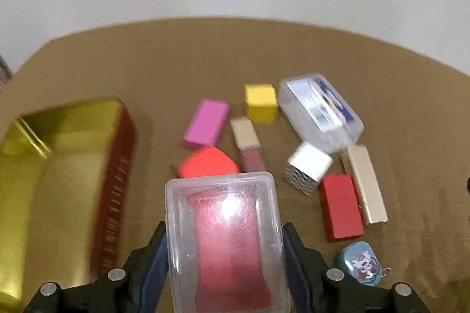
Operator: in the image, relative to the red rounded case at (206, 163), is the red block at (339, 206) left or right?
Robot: right
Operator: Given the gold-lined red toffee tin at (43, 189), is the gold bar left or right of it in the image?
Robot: right
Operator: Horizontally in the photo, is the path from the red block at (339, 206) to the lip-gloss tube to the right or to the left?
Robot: left
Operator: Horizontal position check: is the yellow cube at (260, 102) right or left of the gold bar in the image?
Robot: left
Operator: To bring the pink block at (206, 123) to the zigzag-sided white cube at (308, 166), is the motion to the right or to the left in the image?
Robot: right
